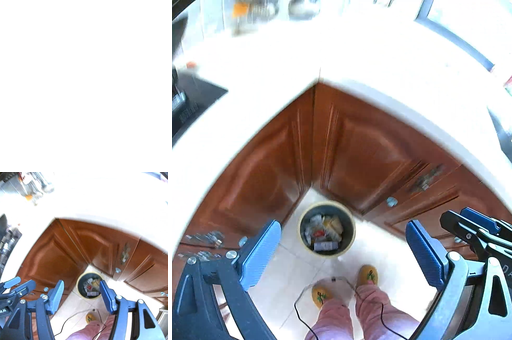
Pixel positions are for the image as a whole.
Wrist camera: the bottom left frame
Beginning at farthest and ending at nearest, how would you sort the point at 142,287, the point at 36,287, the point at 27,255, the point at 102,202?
the point at 142,287, the point at 36,287, the point at 27,255, the point at 102,202

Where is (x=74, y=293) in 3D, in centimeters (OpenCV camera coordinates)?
(-10.2, 43.1, 83.0)

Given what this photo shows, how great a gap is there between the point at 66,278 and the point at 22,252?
46.7 centimetres

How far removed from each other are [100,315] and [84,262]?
59.6 centimetres

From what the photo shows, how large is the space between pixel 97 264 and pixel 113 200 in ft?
1.860

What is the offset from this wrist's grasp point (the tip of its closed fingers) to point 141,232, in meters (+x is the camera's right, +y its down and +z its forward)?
(0.130, -0.099, 0.010)

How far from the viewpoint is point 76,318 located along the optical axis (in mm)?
687

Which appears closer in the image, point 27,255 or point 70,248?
point 27,255

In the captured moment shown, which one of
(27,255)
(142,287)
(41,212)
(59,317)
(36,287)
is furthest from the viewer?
(59,317)

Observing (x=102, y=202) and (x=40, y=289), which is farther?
(x=40, y=289)

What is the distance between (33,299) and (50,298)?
509mm

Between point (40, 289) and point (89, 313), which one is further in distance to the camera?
point (89, 313)

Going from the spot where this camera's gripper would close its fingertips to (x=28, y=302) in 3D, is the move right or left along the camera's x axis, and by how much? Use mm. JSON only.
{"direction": "left", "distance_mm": 56}

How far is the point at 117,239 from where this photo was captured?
0.738 feet

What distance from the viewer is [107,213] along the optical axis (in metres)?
0.163

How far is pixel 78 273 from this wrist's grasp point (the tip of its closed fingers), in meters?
0.695

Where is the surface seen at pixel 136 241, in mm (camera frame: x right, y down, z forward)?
(136, -40, 169)

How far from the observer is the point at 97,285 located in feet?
2.339

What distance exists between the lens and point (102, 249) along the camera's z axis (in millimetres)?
352

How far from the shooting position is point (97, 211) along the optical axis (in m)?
0.175

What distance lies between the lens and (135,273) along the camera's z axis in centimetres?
35.6

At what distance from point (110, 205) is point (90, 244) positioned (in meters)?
0.260

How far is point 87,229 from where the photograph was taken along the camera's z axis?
29.1 centimetres

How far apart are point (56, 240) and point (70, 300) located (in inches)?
28.21

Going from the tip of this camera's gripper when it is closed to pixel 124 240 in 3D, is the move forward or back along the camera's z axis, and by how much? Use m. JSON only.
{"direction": "forward", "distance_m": 0.077}

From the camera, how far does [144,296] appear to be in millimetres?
577

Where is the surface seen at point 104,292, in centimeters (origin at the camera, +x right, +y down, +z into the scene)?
(2.6, 4.5, 8.8)
